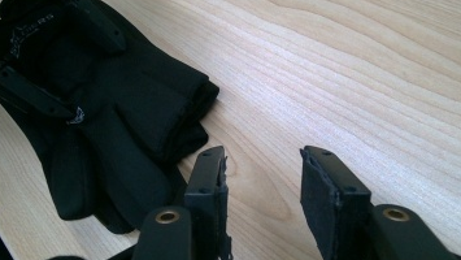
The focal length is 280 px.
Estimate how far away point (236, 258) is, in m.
0.137
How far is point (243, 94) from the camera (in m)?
0.173
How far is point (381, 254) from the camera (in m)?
0.061
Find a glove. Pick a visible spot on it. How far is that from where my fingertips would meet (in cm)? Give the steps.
Where the fingertips would meet: pixel (262, 165), depth ≈ 11.2 cm
Glove: pixel (107, 103), depth ≈ 16.8 cm
Forward = object depth - fingertip depth = 16.8 - 11.2 = 5.6 cm
Right of the fingertips ≈ -8.8 cm
Down from the fingertips ≈ -3.4 cm
Straight-line distance = √(forward² + right² + down²) = √(5.6² + (-8.8)² + (-3.4)²) = 11.0 cm
